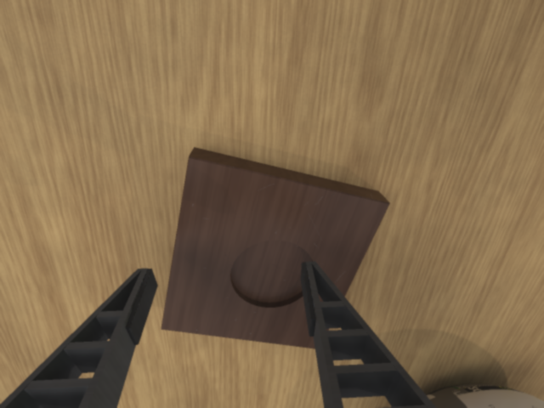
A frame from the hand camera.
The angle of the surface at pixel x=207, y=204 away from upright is 90°.
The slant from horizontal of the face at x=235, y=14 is 0°.
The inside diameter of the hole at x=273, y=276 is 0.040m.
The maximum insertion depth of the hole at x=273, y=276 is 0.004m.
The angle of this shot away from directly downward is 26°.
